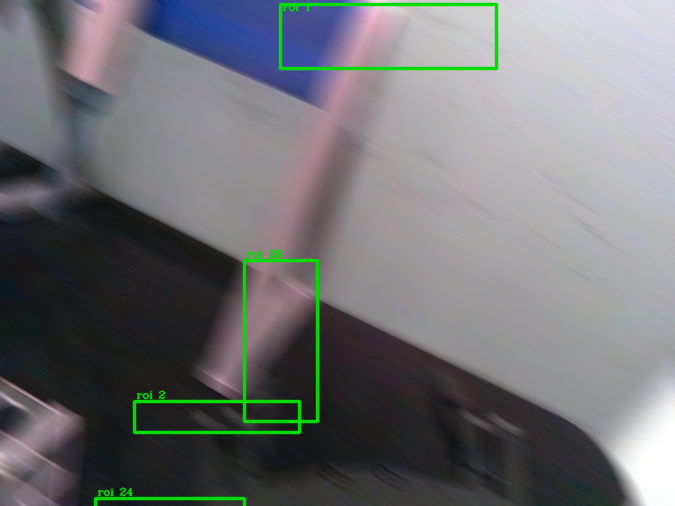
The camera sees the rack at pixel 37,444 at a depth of 16.1 cm.
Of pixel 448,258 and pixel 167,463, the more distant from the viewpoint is pixel 448,258.
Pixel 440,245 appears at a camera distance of 40.0 cm.
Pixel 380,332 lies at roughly 43.2 cm from the camera.
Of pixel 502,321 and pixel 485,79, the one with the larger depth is pixel 502,321.
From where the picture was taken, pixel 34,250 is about 35.6 cm away.
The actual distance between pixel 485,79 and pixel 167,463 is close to 36.4 cm.
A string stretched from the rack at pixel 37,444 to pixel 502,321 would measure 37.3 cm.
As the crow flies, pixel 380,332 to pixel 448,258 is 10.4 cm.
